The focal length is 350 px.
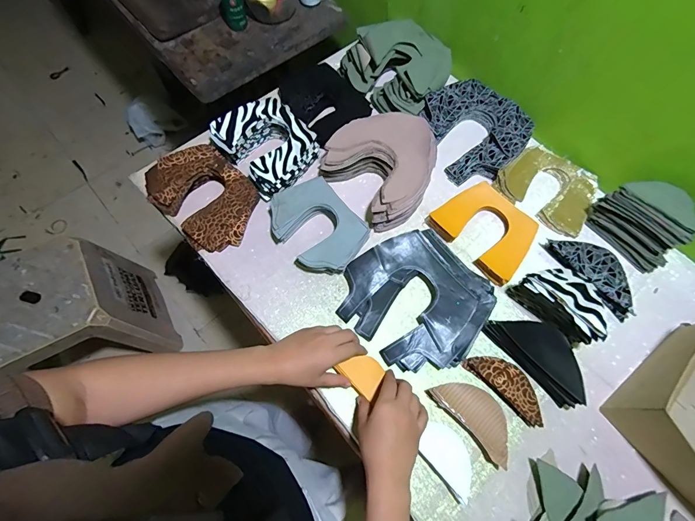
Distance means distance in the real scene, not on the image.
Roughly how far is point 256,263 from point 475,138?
0.46 metres

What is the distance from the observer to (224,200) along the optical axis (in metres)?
0.57

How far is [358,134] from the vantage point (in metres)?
0.59

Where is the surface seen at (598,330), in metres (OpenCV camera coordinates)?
(0.328, 0.092, 0.462)

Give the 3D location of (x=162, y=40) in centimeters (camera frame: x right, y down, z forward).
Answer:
(-37.5, -44.5, 71.5)

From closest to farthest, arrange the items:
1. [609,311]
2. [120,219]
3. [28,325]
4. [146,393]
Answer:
[146,393] → [609,311] → [28,325] → [120,219]

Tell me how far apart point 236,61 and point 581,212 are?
71.4 cm

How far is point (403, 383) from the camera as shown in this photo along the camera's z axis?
46.8 cm

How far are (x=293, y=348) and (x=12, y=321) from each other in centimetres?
79.4

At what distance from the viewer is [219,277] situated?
0.56m

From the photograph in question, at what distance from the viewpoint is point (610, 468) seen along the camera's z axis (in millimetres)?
468

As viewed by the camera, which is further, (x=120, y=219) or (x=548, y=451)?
(x=120, y=219)

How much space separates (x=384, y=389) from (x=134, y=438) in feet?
0.90

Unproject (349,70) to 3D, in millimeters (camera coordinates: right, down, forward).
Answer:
(4, -352, 654)

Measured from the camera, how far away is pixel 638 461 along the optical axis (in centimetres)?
46.5

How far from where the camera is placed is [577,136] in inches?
23.86

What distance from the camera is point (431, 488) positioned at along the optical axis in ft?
1.52

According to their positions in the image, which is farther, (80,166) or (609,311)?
(80,166)

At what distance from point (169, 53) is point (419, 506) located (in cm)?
90.9

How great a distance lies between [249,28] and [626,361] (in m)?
0.93

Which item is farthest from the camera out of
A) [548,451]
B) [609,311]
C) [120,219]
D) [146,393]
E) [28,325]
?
[120,219]

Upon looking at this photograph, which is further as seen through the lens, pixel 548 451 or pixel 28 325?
pixel 28 325

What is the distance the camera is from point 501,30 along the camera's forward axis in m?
0.59
